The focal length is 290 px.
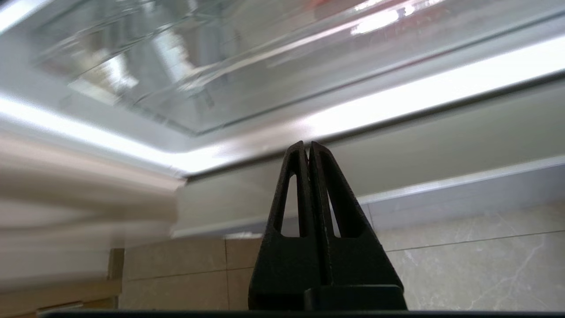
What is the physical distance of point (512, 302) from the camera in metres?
0.77
